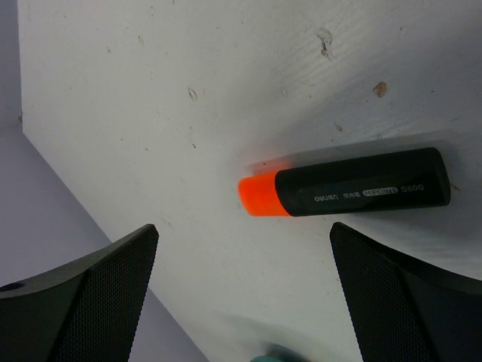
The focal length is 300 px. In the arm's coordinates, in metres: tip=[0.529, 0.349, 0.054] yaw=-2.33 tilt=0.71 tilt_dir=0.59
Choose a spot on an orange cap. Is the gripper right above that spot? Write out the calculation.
Orange cap: pixel (258, 195)
Where the gripper would land: (268, 199)
Error right in the picture ≈ -0.007 m
Error up in the picture ≈ -0.001 m
Picture right, in the arm's axes = (cos(yaw), sin(yaw)) = (cos(-2.33), sin(-2.33)) = (-0.688, -0.725)
Picture up, in the arm's axes = (-sin(yaw), cos(yaw)) = (0.725, -0.688)
Move = error right * picture right + error up * picture up = -0.007 * (-0.688, -0.725) + (-0.001) * (0.725, -0.688) = (0.004, 0.006) m
Goal = tip + move = (0.529, 0.349) + (0.004, 0.006) = (0.533, 0.355) m
Distance to move = sqrt(0.004^2 + 0.006^2) = 0.007 m
Lined up (within 0.02 m)? 0.007 < 0.02, so yes
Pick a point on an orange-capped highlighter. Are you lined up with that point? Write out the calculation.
Orange-capped highlighter: pixel (407, 179)
Where the gripper would land: (268, 199)
Error right in the picture ≈ 0.058 m
Error up in the picture ≈ 0.041 m
Picture right, in the arm's axes = (cos(yaw), sin(yaw)) = (cos(-2.33), sin(-2.33)) = (-0.688, -0.725)
Picture up, in the arm's axes = (-sin(yaw), cos(yaw)) = (0.725, -0.688)
Move = error right * picture right + error up * picture up = 0.058 * (-0.688, -0.725) + 0.041 * (0.725, -0.688) = (-0.010, -0.070) m
Goal = tip + move = (0.529, 0.349) + (-0.010, -0.070) = (0.519, 0.279) m
Distance to move = sqrt((-0.010)^2 + (-0.070)^2) = 0.071 m
Lined up (within 0.02 m)? 0.071 >= 0.02, so no
